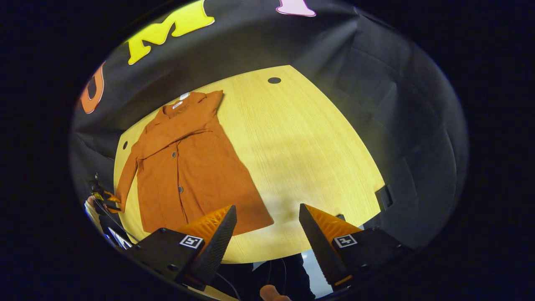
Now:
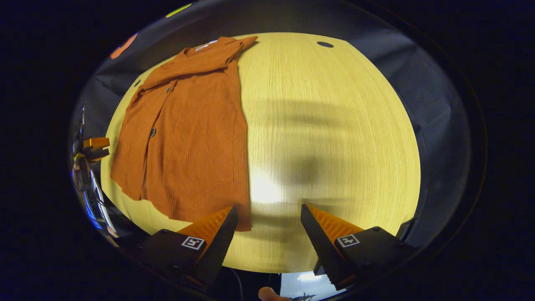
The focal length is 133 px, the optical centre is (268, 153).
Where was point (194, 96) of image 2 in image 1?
[201, 157]
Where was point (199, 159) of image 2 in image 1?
[228, 197]
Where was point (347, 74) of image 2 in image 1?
[296, 109]
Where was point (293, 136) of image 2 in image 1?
[276, 168]
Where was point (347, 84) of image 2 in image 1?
[297, 118]
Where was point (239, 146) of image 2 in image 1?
[249, 182]
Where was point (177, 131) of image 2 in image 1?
[202, 184]
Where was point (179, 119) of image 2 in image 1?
[200, 176]
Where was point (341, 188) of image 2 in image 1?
[314, 186]
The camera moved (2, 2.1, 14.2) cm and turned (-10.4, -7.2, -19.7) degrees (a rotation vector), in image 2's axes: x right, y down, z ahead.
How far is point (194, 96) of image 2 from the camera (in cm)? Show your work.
Match in image 1: (201, 157)
Lens distortion: too large to triangulate
Depth by eye ≈ 21.0 cm
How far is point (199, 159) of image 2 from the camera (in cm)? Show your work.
Match in image 1: (228, 197)
Lens distortion: too large to triangulate
Depth by eye ≈ 18.0 cm
